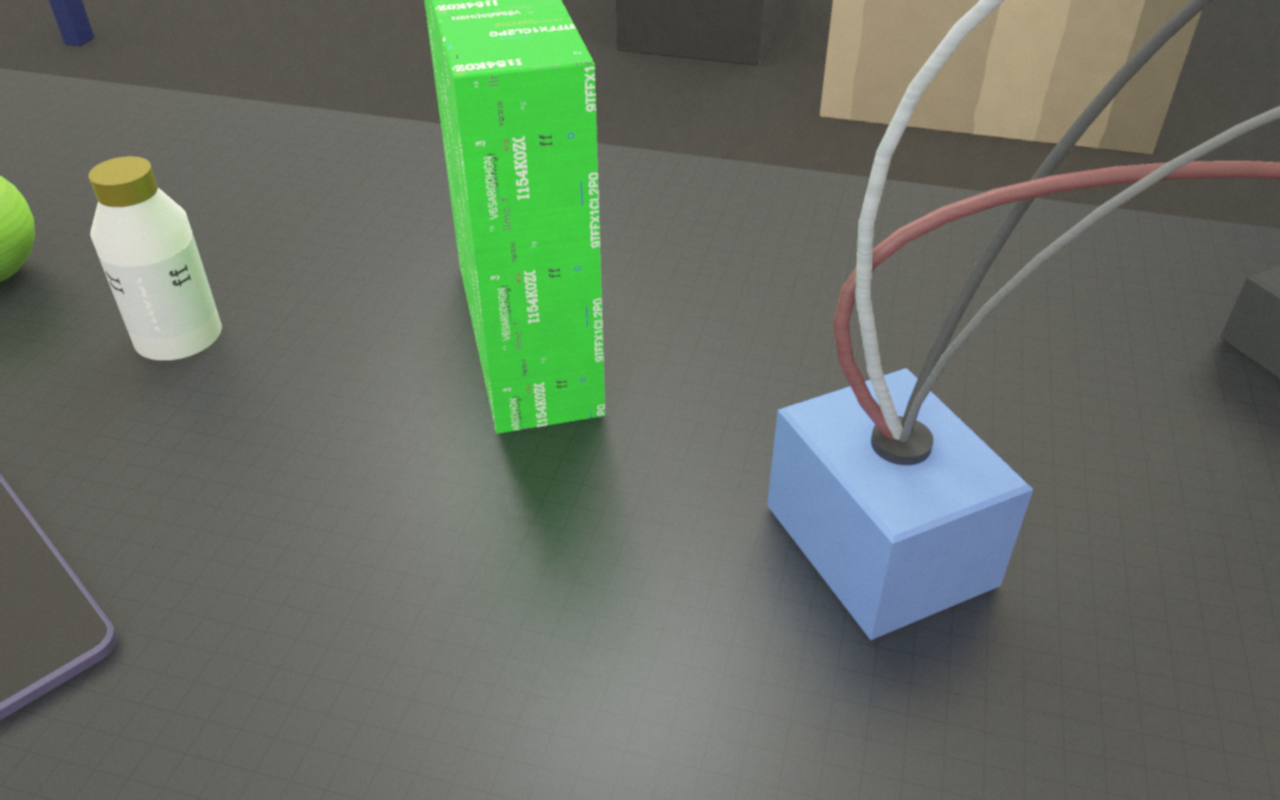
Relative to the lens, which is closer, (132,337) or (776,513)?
(776,513)

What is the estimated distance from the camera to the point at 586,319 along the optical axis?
0.520 m

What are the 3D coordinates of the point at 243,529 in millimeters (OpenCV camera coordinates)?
(-187, 61, 503)

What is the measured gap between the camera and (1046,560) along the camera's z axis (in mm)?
488

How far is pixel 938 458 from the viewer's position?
0.446 meters

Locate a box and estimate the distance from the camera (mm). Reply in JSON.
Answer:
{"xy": [524, 201], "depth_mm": 470}

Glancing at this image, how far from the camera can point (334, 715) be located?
0.427 metres

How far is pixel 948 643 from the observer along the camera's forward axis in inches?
17.85

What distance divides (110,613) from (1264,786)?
474mm

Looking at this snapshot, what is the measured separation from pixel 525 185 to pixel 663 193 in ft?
0.942

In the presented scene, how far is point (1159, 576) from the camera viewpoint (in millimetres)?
481

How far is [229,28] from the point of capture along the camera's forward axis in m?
2.780

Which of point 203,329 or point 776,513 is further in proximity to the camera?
point 203,329

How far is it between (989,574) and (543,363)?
231 millimetres

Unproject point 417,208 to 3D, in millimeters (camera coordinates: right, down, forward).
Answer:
(-151, -130, 726)

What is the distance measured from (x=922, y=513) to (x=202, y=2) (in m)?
3.037

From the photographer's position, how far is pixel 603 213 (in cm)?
72.0

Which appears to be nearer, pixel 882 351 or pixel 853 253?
pixel 882 351
